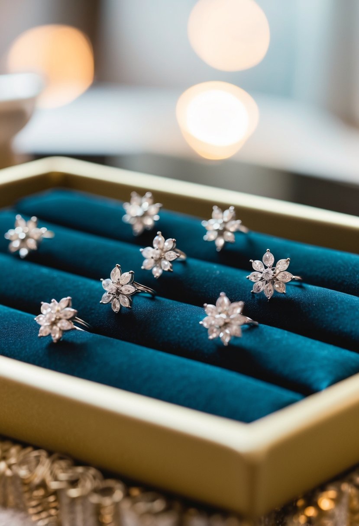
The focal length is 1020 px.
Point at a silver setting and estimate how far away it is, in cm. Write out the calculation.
Position in the image: (225, 319)
Edge pixels: (199, 322), (257, 321)
Apparent size = √((257 - 199)² + (322 - 321)²) = 58 px
True size ≈ 1.7 cm
Depth = focal length × true size / apparent size = 1020 × 1.7 / 58 = 29.9 cm
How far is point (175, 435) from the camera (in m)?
0.27
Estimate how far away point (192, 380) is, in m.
0.29
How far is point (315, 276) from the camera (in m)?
0.33
